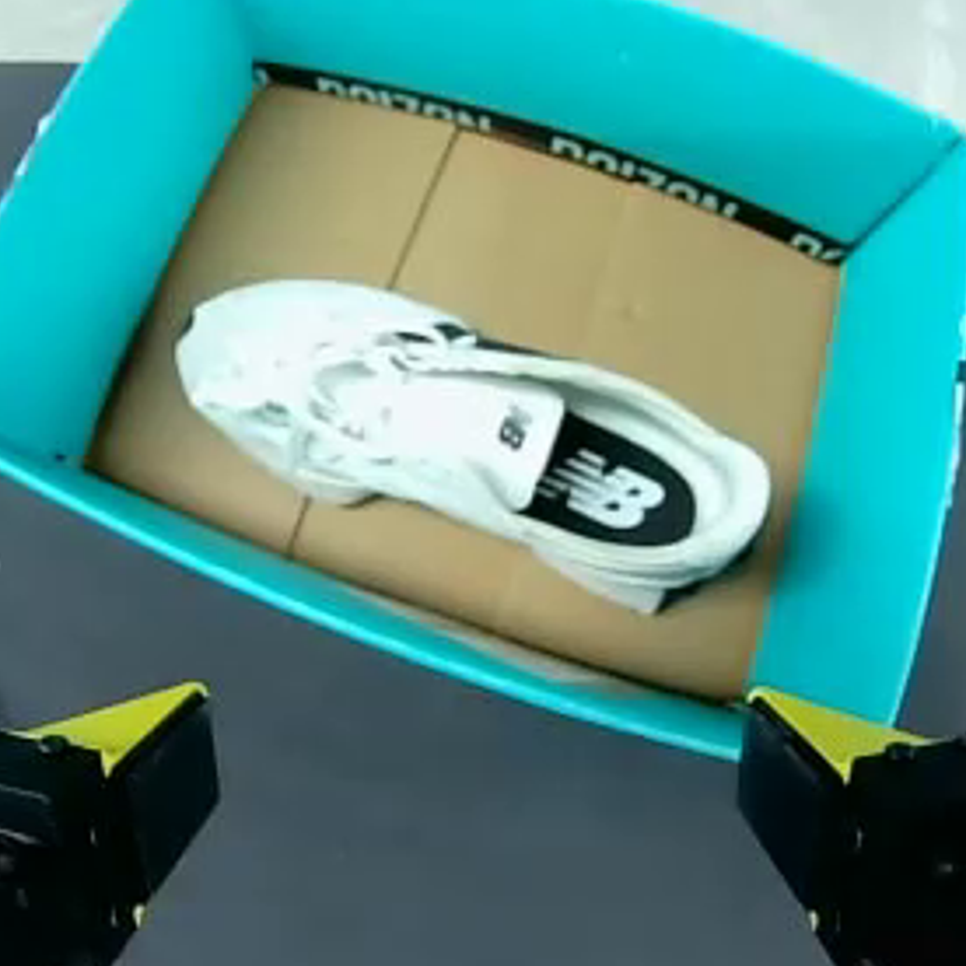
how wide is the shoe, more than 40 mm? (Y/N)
Y
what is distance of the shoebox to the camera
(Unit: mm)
282 mm
